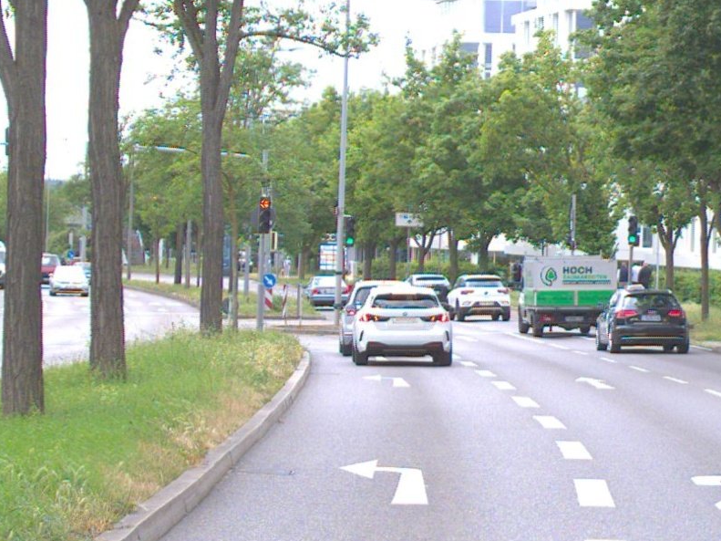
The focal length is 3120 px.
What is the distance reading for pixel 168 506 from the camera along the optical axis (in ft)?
61.1

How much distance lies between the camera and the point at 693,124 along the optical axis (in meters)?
70.0

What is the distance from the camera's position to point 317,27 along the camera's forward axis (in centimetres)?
5708

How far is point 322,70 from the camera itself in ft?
222

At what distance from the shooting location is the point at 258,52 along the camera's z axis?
188 ft

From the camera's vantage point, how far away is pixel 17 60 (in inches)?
1102

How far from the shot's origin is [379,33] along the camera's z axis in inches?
2271

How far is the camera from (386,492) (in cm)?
2285

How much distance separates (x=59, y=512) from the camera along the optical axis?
15442 mm
